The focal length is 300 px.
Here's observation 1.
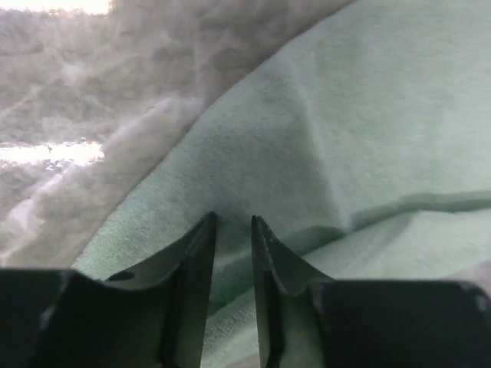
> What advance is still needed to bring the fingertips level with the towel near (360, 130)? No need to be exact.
approx. 4 cm
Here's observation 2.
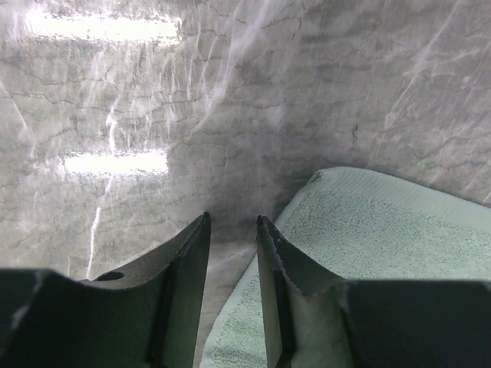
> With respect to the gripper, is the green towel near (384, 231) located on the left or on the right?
right
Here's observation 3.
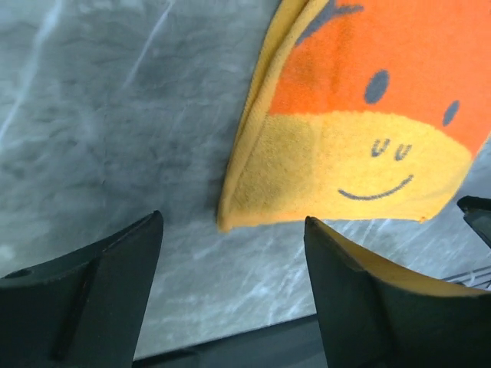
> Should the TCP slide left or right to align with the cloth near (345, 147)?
right
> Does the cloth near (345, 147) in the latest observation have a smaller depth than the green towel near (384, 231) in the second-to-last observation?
no
